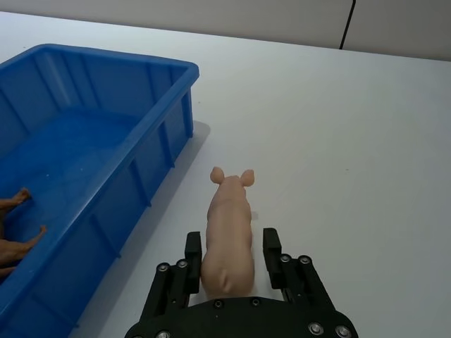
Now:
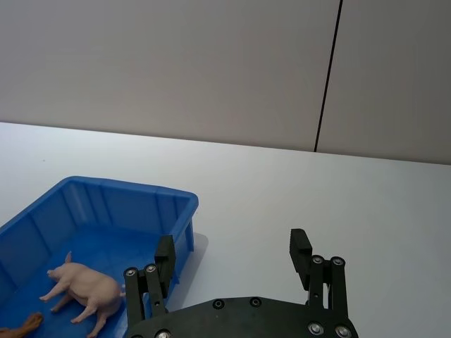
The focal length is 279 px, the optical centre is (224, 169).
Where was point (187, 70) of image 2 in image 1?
out of view
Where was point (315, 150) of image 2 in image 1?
[341, 47]
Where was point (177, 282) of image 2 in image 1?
[172, 165]
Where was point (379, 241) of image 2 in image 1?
[410, 138]
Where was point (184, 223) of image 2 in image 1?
[179, 91]
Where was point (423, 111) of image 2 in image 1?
out of view
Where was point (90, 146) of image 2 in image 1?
[78, 37]
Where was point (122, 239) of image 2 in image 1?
[111, 124]
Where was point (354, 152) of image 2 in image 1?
[387, 50]
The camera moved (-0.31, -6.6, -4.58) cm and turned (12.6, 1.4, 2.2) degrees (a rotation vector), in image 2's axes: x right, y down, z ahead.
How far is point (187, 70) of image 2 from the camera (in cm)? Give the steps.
Match in image 1: out of view, so can't triangulate
Depth by eye ≈ 51.1 cm
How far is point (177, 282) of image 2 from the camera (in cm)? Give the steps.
Match in image 1: (172, 165)
Lens distortion: small
With the camera's turn undone = (172, 165) rotated by (-12.6, -1.4, -2.2) degrees = (165, 230)
Parallax in y = 230 - 282 = -52 px
Pixels from centre = 230 - 169 = 61 px
Depth = (focal length * move down - pixels from centre * move ahead) / parallax = (279 * (-6.6) - 61 * (-4.58)) / (-52) = (-1841.4 - (-279.38)) / (-52) = -1562.02 / (-52) = 30.0 cm
